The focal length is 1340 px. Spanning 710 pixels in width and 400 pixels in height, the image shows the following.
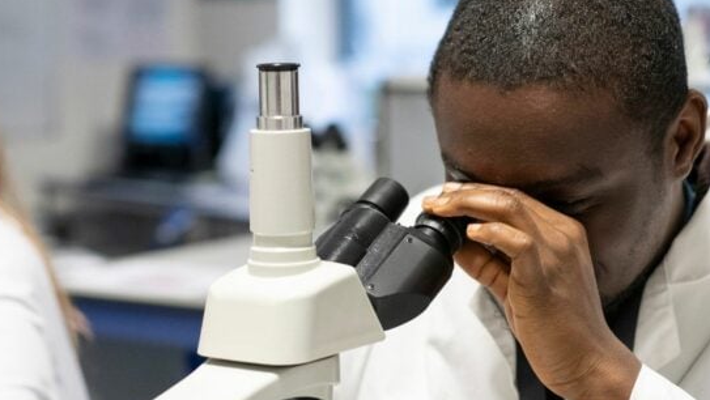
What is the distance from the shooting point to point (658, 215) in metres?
1.11

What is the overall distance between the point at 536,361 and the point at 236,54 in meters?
5.03

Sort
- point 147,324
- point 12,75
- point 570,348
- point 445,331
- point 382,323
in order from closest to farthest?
point 382,323, point 570,348, point 445,331, point 147,324, point 12,75

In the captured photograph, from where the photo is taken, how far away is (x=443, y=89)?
1081 millimetres

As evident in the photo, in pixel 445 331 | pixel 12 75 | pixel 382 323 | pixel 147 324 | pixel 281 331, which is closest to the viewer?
pixel 281 331

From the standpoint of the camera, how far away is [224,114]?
5418 mm

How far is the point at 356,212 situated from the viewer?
865 mm

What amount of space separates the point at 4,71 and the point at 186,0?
1088 mm

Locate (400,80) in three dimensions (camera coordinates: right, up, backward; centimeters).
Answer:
(9, 24, -268)

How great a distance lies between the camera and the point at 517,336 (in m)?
1.02

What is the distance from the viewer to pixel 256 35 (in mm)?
5833

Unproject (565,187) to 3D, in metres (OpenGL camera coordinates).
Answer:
(0.16, 0.01, -1.03)

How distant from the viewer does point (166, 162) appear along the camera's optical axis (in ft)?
17.7

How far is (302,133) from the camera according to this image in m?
0.67

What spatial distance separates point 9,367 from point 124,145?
405 cm

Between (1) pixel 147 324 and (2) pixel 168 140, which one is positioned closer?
(1) pixel 147 324

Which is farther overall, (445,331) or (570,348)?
(445,331)

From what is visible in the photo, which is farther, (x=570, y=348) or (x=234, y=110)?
(x=234, y=110)

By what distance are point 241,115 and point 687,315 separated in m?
4.24

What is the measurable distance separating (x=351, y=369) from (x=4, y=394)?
443 mm

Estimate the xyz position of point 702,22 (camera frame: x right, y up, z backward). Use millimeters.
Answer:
(943, 481, -3712)

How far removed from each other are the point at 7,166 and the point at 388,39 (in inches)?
155

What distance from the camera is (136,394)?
3163mm
